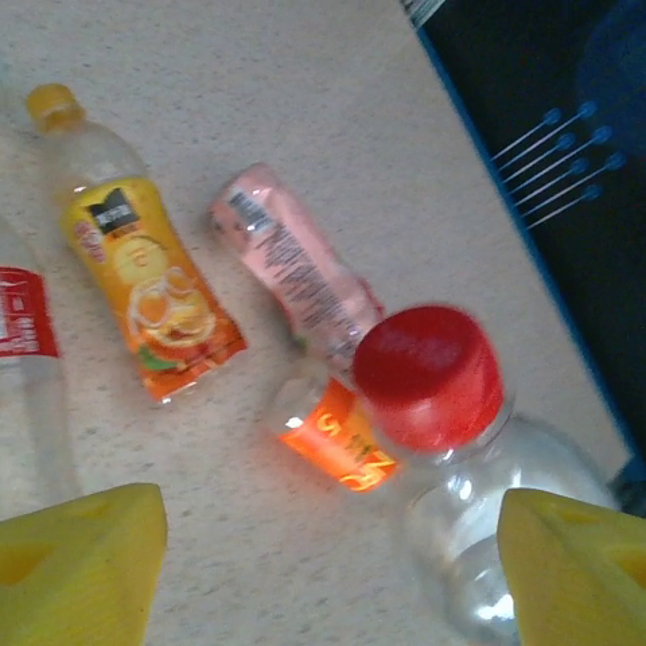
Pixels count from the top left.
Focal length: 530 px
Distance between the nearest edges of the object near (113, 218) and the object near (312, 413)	45 mm
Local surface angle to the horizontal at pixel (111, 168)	23°
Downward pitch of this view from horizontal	48°
